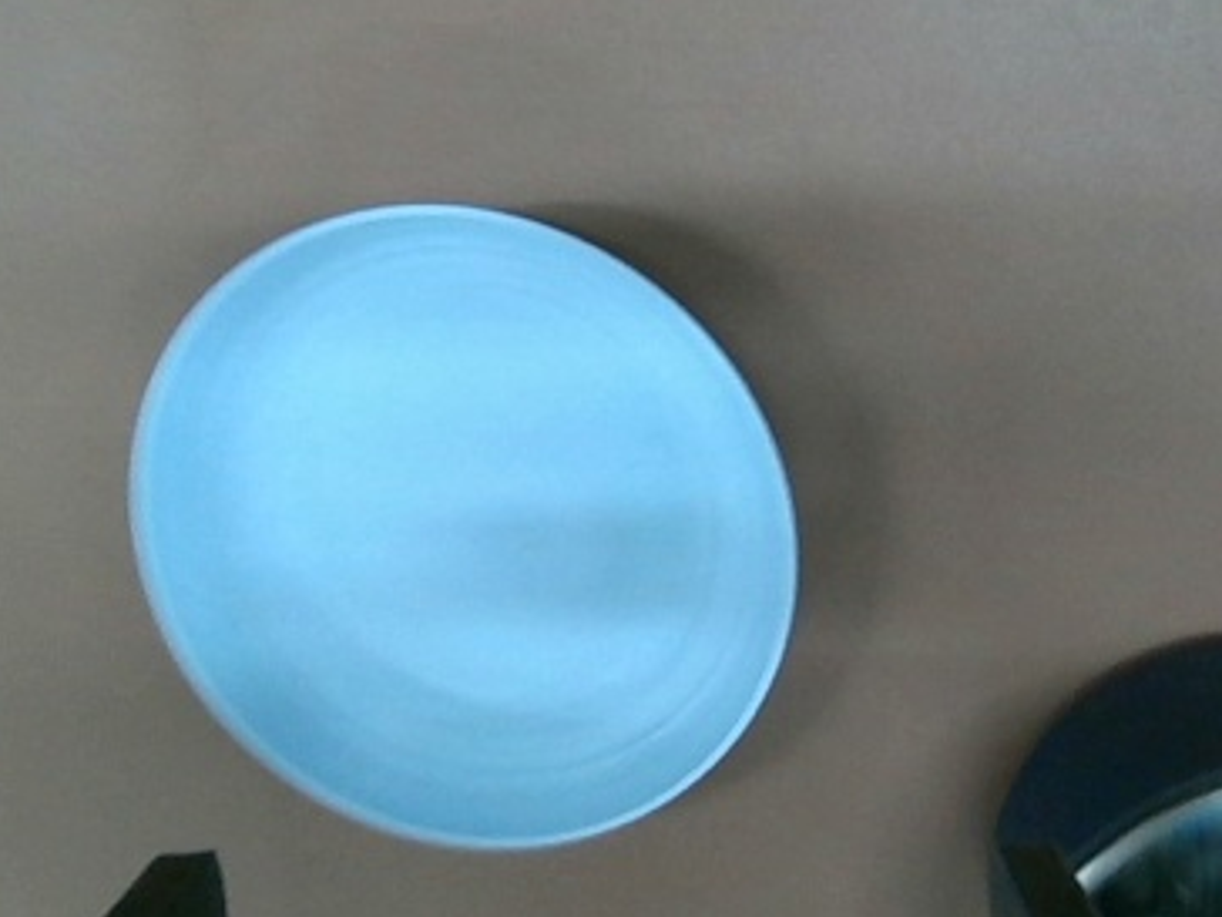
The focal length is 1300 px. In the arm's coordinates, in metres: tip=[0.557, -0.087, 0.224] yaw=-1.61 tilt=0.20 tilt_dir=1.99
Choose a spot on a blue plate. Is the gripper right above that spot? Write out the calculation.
Blue plate: at (461, 508)
Spot straight below the gripper: (785, 461)
Gap right in the picture ≈ -0.104 m
Gap up in the picture ≈ -0.025 m
Picture right, in the arm's axes = (cos(yaw), sin(yaw)) = (cos(-1.61), sin(-1.61)) = (-0.039, -0.999)
Picture up, in the arm's axes = (-sin(yaw), cos(yaw)) = (0.999, -0.039)
Move = gap right × picture right + gap up × picture up = -0.104 × (-0.039, -0.999) + (-0.025) × (0.999, -0.039) = (-0.021, 0.105) m
New position = tip + move = (0.557, -0.087) + (-0.021, 0.105) = (0.536, 0.018) m
Length of the move = √((-0.021)² + 0.105²) = 0.107 m
Lined up (within 0.02 m)? 0.107 ≥ 0.02, so no
